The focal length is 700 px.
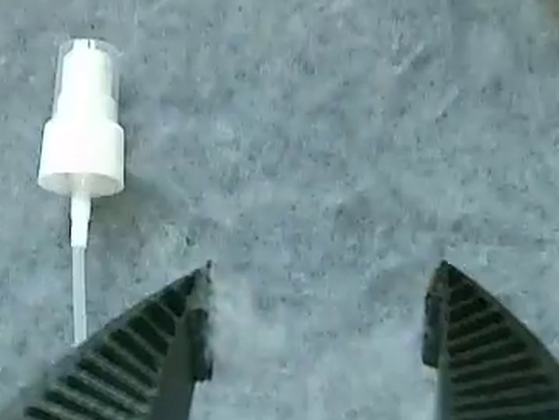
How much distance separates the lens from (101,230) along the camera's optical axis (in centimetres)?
19.6

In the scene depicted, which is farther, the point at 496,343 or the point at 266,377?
the point at 266,377

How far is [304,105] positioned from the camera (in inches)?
7.46

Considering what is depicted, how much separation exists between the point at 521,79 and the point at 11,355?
0.156m

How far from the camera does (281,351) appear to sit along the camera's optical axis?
18.0 centimetres

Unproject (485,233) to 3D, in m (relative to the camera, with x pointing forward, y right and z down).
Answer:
(0.174, 0.050, 0.006)

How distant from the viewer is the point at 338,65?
18.9 centimetres

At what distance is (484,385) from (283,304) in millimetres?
95

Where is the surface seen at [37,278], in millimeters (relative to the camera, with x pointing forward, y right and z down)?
(198, -69, 20)

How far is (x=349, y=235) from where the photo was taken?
7.12 inches

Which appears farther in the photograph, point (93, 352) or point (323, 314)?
point (323, 314)

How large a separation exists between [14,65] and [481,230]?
14.6 centimetres

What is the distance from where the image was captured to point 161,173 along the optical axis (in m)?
0.195

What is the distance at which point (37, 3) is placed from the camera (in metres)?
0.214

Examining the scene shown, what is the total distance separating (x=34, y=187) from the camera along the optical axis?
20.3 centimetres

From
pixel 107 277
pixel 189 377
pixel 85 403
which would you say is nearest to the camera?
pixel 85 403

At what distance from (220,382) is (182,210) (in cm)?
4.7

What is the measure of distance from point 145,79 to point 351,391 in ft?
0.340

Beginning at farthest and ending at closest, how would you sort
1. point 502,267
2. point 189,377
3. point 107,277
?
1. point 107,277
2. point 502,267
3. point 189,377

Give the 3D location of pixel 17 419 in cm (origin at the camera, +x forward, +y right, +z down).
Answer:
(8.7, -3.3, 2.6)

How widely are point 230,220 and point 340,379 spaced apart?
1.96 inches

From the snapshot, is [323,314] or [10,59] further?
[10,59]

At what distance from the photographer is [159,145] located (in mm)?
197
